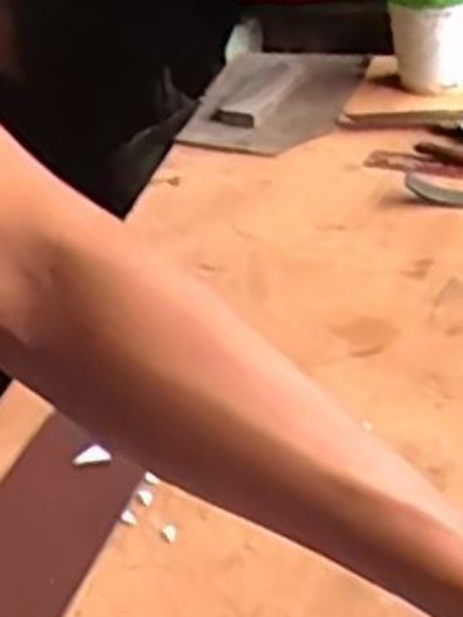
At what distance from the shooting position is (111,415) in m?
0.395

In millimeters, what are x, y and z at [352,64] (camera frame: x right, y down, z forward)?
(156, -315, 1336)

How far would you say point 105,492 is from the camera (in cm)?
76.4

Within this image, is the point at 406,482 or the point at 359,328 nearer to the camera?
the point at 406,482

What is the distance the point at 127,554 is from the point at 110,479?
0.266 feet

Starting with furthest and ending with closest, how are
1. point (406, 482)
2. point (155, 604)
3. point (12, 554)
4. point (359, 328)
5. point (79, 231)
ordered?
point (359, 328), point (12, 554), point (155, 604), point (406, 482), point (79, 231)

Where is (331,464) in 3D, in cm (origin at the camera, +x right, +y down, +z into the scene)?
(3.7, 5.8, 39.8)

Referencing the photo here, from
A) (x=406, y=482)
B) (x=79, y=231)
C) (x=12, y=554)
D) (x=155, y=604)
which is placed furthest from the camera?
(x=12, y=554)

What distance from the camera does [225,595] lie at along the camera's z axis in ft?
2.157

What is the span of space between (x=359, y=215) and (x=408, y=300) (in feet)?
0.606

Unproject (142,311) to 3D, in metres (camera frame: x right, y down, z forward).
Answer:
(-0.032, 0.001, 0.383)

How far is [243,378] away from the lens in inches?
15.44

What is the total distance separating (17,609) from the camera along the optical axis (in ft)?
2.389

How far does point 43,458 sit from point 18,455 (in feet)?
0.077

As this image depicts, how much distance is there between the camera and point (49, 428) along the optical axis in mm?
791

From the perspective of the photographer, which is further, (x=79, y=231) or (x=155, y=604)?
(x=155, y=604)

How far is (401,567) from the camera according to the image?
41.1 cm

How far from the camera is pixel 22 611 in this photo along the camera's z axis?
2.388 ft

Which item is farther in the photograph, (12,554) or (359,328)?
(359,328)

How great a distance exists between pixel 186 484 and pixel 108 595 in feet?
0.952

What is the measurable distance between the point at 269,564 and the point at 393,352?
24.3 centimetres

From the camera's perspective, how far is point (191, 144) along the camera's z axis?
121.0 centimetres

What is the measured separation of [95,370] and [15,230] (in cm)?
6.2
